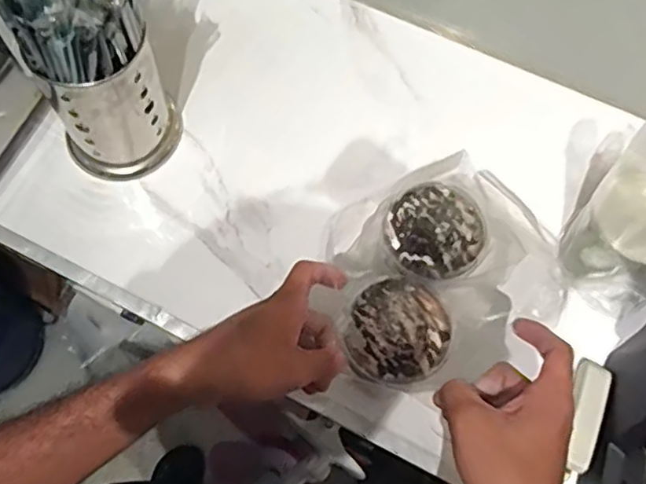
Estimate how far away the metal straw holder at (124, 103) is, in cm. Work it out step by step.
Opposite edges: (144, 33), (101, 178)
True size ≈ 16.8 cm
Size in the image = sqrt((144 - 101)^2 + (178 - 33)^2) = 151 px
Focal length ≈ 620 px
Distance from the camera = focal length * true size / size in the image = 620 * 16.8 / 151 = 69.0 cm
